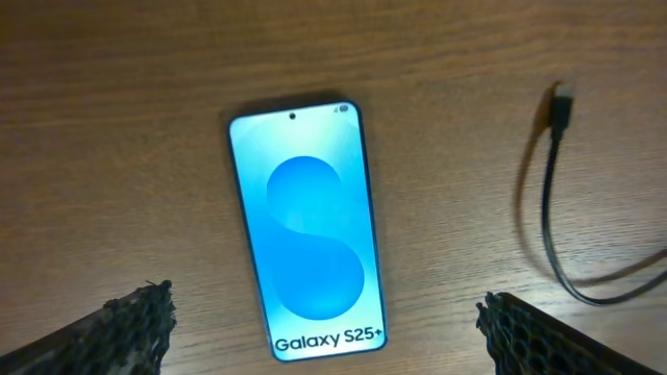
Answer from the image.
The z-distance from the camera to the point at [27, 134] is 19.5 cm.
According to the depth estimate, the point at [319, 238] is 20.4 cm from the camera.
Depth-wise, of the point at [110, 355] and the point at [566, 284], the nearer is the point at [110, 355].
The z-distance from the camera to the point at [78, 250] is 20.9 cm.
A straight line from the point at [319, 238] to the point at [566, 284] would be 16.7 cm long.
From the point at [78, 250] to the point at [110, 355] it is 17.7 cm.
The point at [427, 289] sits 22.2 cm from the camera.
